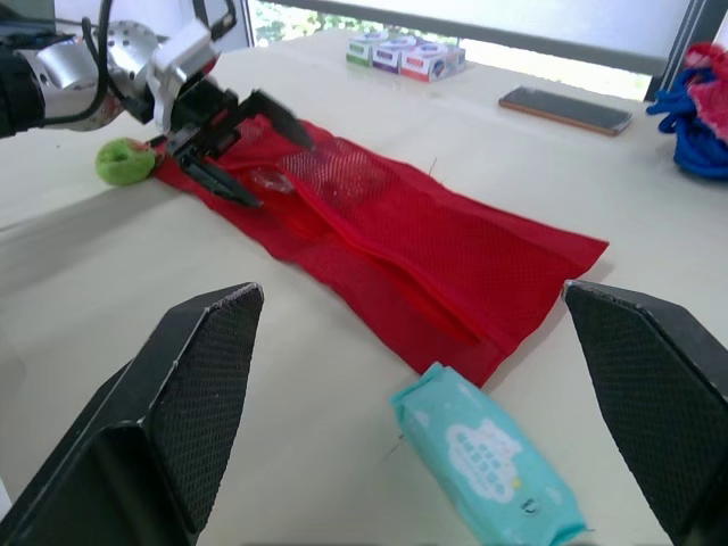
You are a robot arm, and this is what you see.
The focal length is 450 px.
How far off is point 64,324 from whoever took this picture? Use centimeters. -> About 30.5 cm
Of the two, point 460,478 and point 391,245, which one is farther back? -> Point 391,245
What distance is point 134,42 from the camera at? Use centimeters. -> About 36.3 cm
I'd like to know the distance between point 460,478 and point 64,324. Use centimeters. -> About 28.0 cm
